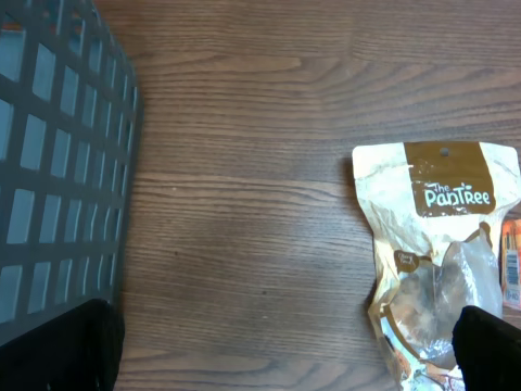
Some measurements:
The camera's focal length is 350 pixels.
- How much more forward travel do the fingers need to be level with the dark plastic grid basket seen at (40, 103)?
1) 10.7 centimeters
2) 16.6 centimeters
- 1)
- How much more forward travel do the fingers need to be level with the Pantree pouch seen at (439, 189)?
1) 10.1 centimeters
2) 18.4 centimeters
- 2)
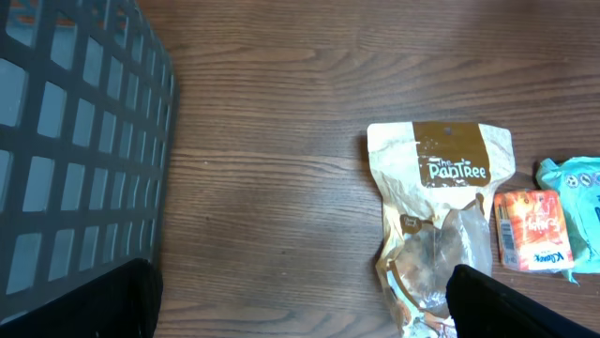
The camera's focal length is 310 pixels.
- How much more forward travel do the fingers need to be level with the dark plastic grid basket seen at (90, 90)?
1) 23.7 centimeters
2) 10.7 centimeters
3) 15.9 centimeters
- 2)
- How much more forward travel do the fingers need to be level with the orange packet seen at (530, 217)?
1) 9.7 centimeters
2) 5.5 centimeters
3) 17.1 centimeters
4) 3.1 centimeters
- 3)
